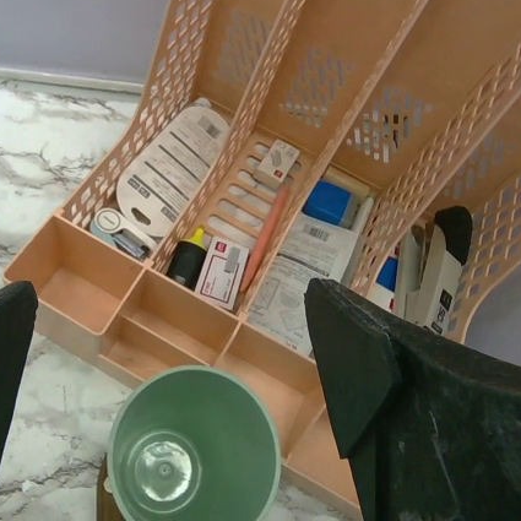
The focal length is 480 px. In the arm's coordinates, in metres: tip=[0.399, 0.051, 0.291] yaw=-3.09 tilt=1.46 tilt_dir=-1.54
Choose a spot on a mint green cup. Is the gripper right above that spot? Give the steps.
Mint green cup: pixel (194, 446)
Spot straight below the gripper: (138, 389)
Offset right in the picture ≈ 0.051 m
Offset up in the picture ≈ -0.009 m
Picture right, in the arm's axes = (cos(yaw), sin(yaw)) = (cos(-3.09), sin(-3.09)) = (-0.999, -0.052)
Picture up, in the arm's axes = (-sin(yaw), cos(yaw)) = (0.052, -0.999)
Move = offset right × picture right + offset up × picture up = 0.051 × (-0.999, -0.052) + (-0.009) × (0.052, -0.999) = (-0.051, 0.006) m
Target = tip + move = (0.399, 0.051) + (-0.051, 0.006) = (0.348, 0.057) m
Length of the move = √((-0.051)² + 0.006²) = 0.051 m
Lined up (within 0.02 m)? 0.051 ≥ 0.02, so no
